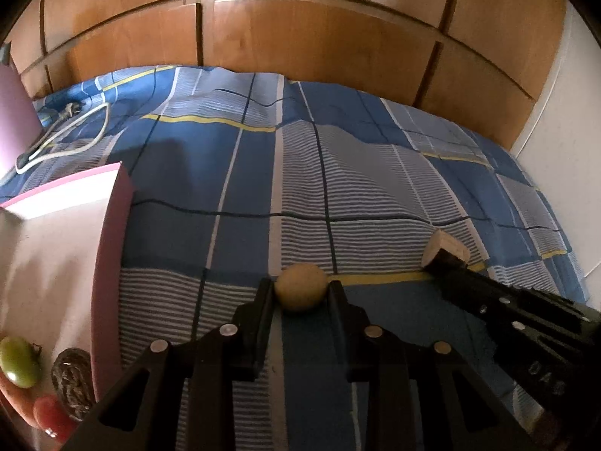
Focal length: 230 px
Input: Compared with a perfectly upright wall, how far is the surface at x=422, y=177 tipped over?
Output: 90°
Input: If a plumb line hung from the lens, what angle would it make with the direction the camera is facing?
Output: 37°
